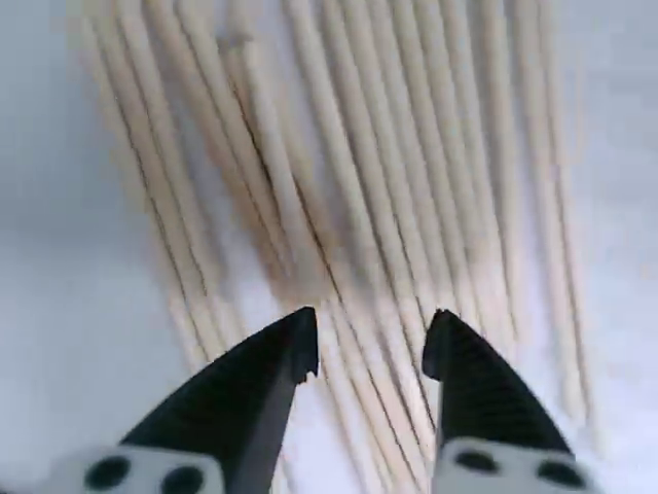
Between the surface at x=552, y=348 and the surface at x=636, y=100, the one closer to the camera is the surface at x=636, y=100.
From the lens, the surface at x=101, y=100 is about 11cm away.
The surface at x=203, y=363 is at a depth of 14cm.
From where the picture was taken, the surface at x=28, y=170 is about 11cm away.
The 3D distance between the surface at x=328, y=86 and the surface at x=504, y=120 comes to 5cm.
Measured from the camera, the surface at x=504, y=120 is 13cm away.
The Euclidean distance from the surface at x=28, y=170 to the surface at x=636, y=100 measures 16cm.
Seen from the camera, the surface at x=328, y=86 lies at a depth of 12cm.
